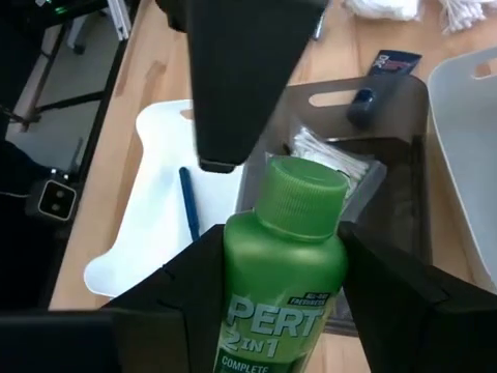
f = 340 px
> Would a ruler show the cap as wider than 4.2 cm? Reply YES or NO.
NO
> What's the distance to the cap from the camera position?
The scene depth at the cap is 8.4 cm.
